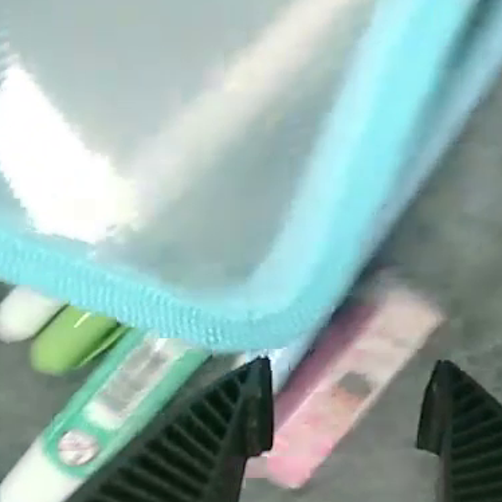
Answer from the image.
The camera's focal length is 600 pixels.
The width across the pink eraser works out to 2.1 cm.
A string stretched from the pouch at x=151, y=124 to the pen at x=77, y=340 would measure 5.6 cm.
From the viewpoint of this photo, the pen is 15.0 cm away.
